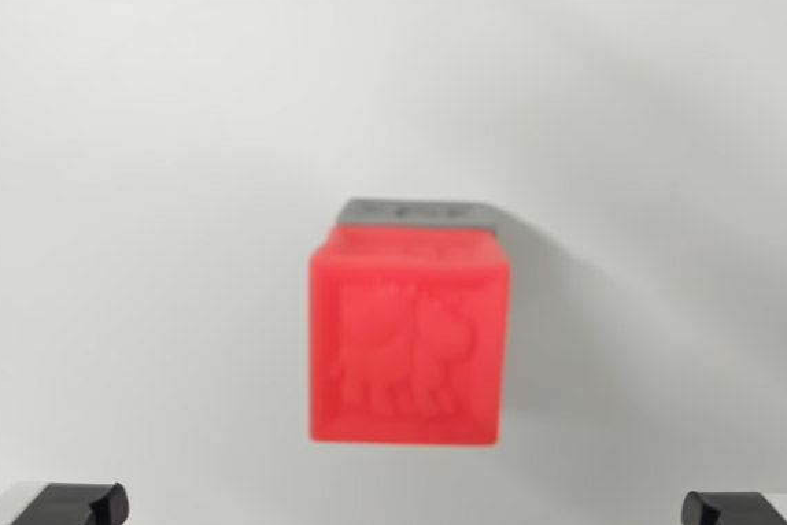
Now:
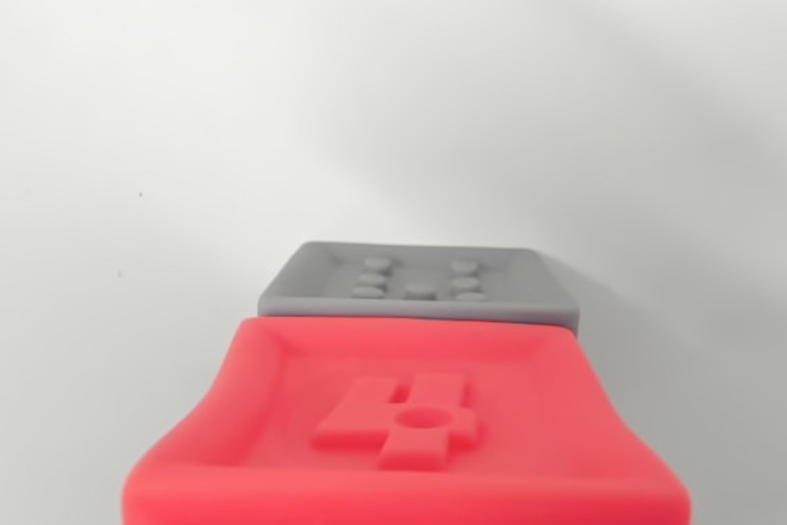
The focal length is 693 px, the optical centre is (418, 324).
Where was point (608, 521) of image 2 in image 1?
[485, 279]
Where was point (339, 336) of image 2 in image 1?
[378, 231]
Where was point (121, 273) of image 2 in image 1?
[242, 218]
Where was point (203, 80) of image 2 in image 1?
[293, 105]
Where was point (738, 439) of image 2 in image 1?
[611, 319]
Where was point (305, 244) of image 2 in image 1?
[352, 199]
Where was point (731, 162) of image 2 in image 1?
[598, 150]
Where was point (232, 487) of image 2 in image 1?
[347, 266]
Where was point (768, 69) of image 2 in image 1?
[616, 96]
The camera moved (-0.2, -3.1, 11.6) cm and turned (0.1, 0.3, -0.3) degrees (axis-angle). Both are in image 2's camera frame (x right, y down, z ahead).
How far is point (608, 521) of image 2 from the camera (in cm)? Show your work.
Same point in image 1: (485, 279)
Lens distortion: small
With the camera's turn undone = (485, 279) rotated by (-0.1, -0.3, 0.3) degrees = (482, 281)
Disparity in y = 281 - 521 = -240 px
Pixels from centre = 281 - 324 = -43 px
Depth = (focal length · move down - pixels from centre · move ahead) / disparity = (693 · (-3.1) - (-43) · 11.6) / (-240) = (-2148.3 - (-498.8)) / (-240) = -1649.5 / (-240) = 6.9 cm
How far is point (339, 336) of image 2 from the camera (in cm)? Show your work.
Same point in image 1: (378, 231)
Lens distortion: small
With the camera's turn undone = (378, 231) rotated by (-0.1, -0.3, 0.3) degrees = (375, 232)
Disparity in y = 232 - 336 = -104 px
Pixels from centre = 232 - 324 = -92 px
Depth = (focal length · move down - pixels from centre · move ahead) / disparity = (693 · (-3.1) - (-92) · 11.6) / (-104) = (-2148.3 - (-1067.2)) / (-104) = -1081.1 / (-104) = 10.4 cm
